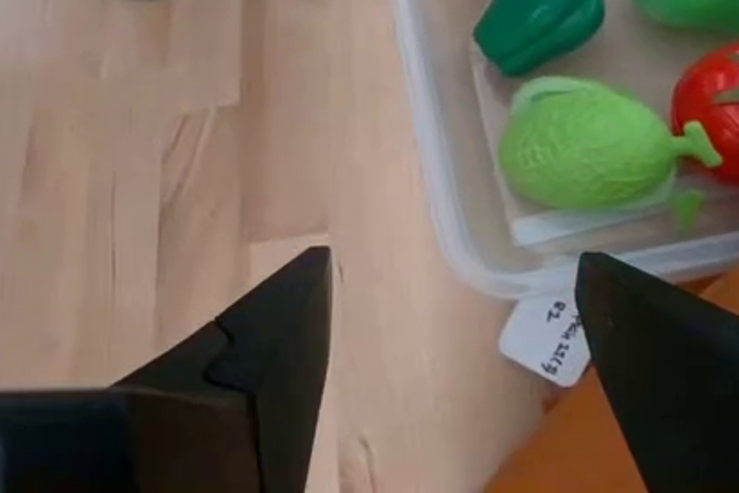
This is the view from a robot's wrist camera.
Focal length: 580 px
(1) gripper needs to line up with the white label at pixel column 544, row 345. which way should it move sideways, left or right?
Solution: Right.
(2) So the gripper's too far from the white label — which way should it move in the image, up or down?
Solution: Down.
